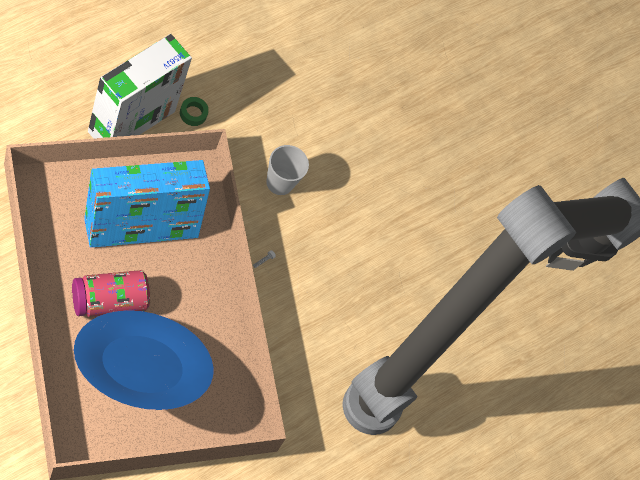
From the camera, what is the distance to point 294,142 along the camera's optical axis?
338.9cm

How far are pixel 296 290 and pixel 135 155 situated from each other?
1.279 feet

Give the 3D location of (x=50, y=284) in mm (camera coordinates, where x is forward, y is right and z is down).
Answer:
(3157, -477, 79)

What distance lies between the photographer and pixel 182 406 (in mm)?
3118

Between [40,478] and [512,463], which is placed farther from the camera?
[512,463]

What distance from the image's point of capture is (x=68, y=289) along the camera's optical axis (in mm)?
3160

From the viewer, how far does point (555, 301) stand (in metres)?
3.374

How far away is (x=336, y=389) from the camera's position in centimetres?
320.0

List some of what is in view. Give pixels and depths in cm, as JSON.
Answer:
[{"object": "cup", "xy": [286, 169], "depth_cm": 334.5}, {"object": "jar", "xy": [110, 293], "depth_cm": 309.8}]

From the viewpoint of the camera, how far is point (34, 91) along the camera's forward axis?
331.0 centimetres

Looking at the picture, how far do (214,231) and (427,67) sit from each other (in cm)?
58.0

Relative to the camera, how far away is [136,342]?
121.46 inches

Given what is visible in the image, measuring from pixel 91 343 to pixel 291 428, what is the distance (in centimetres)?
38.9

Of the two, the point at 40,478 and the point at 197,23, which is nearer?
the point at 40,478

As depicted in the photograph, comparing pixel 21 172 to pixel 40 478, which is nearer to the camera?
pixel 40 478

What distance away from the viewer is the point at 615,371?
3.341 m

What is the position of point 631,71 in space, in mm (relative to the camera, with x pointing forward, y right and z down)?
(3633, 635, -343)

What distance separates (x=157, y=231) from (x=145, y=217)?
5.6 centimetres
